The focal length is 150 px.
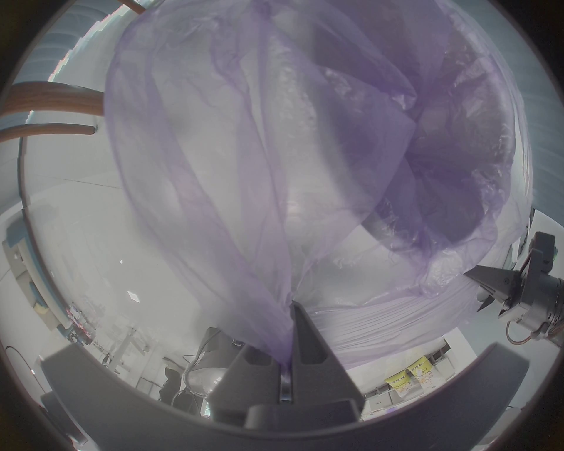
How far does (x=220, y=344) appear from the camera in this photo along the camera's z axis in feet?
1.11

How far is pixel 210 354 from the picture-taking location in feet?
0.98
